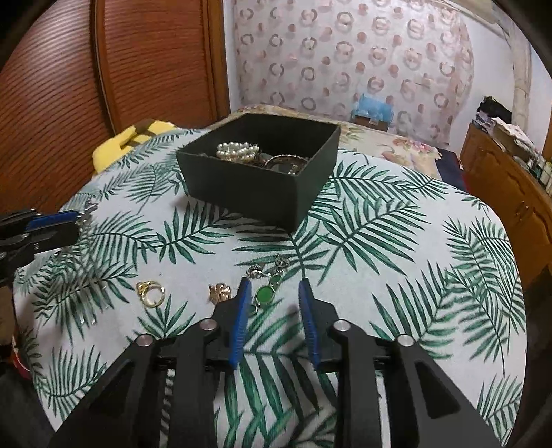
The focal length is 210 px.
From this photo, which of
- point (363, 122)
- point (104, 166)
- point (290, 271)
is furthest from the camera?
point (363, 122)

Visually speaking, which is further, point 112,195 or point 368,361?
point 112,195

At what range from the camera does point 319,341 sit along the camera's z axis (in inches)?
2.80

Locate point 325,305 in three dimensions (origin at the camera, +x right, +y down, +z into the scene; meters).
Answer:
(0.023, 0.034, 0.093)

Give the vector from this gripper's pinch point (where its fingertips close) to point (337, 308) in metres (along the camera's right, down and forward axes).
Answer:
(0.041, 0.015, 0.003)

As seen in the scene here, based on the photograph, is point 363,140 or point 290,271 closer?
point 290,271

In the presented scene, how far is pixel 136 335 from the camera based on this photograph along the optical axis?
11.8 centimetres

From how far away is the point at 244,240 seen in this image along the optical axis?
177mm

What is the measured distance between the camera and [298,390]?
9.8 cm

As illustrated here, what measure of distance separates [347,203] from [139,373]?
209 millimetres

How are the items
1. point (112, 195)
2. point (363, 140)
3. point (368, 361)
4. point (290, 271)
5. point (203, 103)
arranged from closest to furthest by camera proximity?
point (368, 361) → point (290, 271) → point (112, 195) → point (363, 140) → point (203, 103)

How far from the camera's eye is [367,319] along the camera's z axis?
12.5cm

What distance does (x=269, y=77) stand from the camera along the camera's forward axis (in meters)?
1.72

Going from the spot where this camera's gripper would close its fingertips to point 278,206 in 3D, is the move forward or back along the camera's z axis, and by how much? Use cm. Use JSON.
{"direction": "forward", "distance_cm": 3.5}

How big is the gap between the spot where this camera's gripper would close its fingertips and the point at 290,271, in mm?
29

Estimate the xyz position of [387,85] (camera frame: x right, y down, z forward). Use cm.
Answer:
(100.7, -131.7, 136.3)

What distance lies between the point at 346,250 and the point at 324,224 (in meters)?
0.03

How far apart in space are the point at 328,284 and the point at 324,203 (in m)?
0.09

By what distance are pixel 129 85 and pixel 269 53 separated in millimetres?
1554

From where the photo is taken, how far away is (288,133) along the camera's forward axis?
0.24m

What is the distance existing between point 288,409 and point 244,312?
6.8 cm

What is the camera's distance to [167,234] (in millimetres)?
185

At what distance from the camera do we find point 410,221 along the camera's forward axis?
0.18m

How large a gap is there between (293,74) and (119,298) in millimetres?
2189

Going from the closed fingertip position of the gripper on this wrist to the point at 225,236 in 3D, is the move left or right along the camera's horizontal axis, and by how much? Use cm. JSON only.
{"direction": "left", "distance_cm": 4.4}

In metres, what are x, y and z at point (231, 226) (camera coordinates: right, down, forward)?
(-0.039, -0.005, 0.188)

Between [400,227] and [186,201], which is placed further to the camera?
[186,201]
